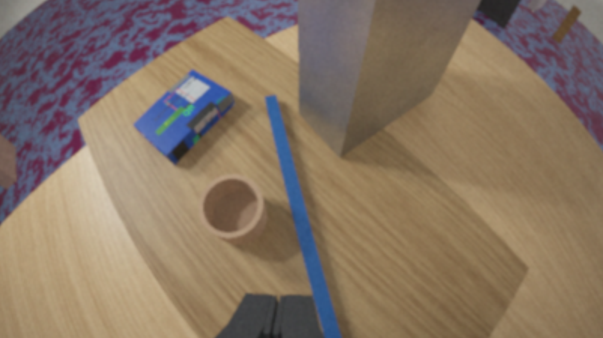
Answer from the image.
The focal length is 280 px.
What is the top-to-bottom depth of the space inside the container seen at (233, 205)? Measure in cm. 2.6 centimetres.
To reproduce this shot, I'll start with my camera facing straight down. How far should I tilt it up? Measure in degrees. 26 degrees.
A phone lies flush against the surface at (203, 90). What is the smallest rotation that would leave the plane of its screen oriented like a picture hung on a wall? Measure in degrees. 90 degrees.
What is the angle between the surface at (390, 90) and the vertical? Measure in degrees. 0 degrees.
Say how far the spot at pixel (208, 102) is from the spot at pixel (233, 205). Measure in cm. 11.0 centimetres.
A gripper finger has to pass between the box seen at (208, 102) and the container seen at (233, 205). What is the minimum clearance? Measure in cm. 6.2 centimetres.
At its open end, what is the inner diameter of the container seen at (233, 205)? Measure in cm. 4.4 centimetres.
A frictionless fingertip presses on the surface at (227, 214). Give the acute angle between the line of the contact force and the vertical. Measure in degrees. 0 degrees.
